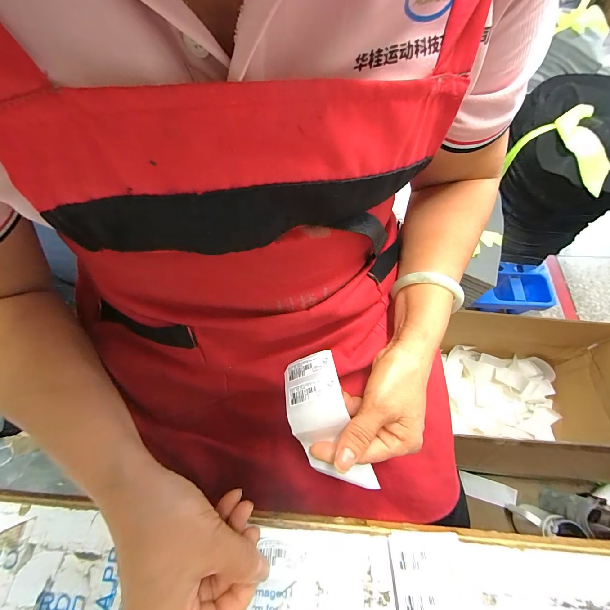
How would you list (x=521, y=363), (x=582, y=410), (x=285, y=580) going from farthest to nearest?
(x=521, y=363)
(x=582, y=410)
(x=285, y=580)

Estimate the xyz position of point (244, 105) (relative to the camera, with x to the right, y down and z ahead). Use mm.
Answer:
(-30, -99, 136)

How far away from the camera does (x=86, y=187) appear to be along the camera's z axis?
13.9cm

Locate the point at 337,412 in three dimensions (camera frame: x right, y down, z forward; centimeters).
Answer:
(2.7, 9.0, 23.1)

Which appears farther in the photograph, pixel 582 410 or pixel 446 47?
pixel 582 410

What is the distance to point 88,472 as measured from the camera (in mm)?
180

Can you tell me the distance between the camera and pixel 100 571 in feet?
0.75

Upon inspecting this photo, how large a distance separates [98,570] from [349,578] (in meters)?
0.21

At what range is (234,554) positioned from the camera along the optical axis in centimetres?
19.1

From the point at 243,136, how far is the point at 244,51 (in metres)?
0.03

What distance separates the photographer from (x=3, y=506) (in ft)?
0.81

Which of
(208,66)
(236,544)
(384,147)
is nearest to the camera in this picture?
(208,66)

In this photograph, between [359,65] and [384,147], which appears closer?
[359,65]

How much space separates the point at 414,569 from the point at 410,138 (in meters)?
0.32

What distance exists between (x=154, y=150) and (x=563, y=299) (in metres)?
1.46

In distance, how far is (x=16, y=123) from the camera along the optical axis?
0.11 meters

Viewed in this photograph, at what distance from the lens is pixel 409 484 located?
35.2 centimetres

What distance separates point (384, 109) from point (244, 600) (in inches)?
13.31

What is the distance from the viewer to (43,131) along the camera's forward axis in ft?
0.39

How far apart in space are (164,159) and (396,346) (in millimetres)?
219

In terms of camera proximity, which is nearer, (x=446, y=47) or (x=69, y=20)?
(x=69, y=20)

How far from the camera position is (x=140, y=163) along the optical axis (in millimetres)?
137

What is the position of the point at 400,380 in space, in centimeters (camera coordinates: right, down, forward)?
(7.8, 6.2, 22.4)
